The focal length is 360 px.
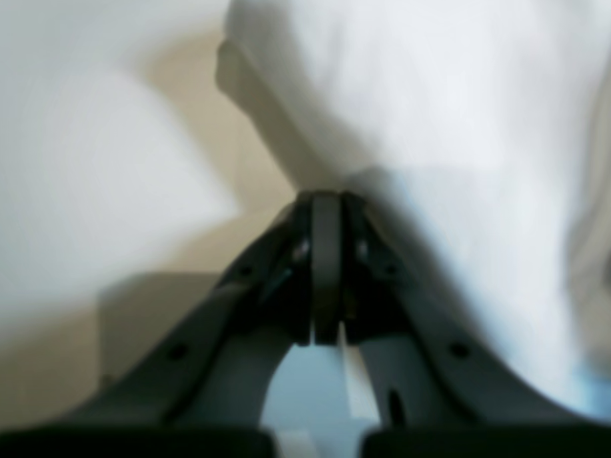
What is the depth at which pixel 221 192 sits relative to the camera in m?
0.14

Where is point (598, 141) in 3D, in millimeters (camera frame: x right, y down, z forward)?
(112, -34, 132)

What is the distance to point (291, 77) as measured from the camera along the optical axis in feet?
0.42

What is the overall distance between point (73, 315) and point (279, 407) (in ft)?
0.29

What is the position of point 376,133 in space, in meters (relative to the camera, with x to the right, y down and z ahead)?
(0.026, -0.035, 0.130)

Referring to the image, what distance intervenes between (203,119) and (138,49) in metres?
0.03

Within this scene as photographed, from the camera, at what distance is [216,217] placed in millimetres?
137

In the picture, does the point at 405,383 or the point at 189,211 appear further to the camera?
the point at 189,211

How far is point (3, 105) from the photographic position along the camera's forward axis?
0.429ft

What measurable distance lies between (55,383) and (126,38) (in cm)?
13.3

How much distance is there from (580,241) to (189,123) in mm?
153

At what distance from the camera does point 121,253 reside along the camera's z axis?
138mm

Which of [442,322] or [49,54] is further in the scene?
[49,54]

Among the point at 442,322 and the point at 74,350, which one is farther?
the point at 74,350

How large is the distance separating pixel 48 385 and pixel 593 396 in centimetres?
22.0

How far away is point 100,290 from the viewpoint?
0.460ft

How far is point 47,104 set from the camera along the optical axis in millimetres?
131

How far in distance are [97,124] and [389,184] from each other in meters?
0.11

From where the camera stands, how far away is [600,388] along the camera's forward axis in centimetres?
14.1

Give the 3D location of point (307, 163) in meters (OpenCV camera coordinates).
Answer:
(0.001, -0.024, 0.133)

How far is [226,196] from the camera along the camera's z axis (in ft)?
0.44
